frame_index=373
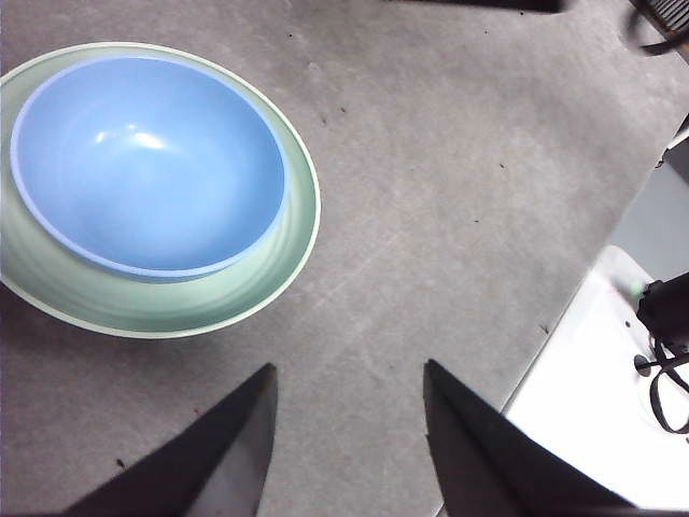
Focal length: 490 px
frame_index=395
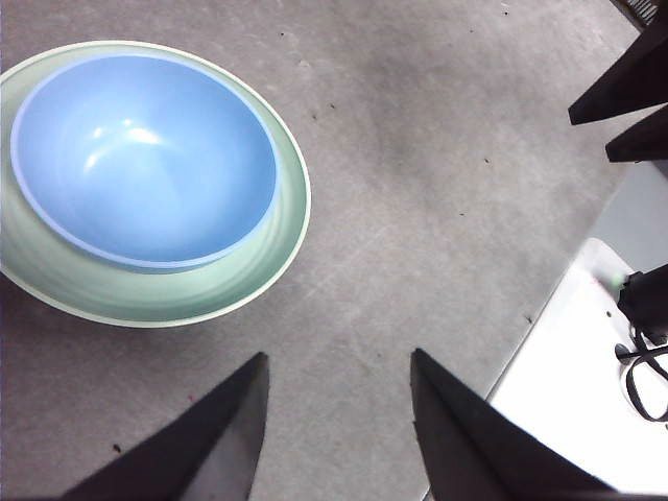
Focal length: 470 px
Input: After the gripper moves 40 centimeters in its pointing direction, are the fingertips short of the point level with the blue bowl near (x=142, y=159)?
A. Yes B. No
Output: B
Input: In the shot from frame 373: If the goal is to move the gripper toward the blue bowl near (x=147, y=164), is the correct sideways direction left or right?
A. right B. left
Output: B
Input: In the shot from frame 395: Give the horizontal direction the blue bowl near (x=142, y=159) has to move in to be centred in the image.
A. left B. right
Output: B
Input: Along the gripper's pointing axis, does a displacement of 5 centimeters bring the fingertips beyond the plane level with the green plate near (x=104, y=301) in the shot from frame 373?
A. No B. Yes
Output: A
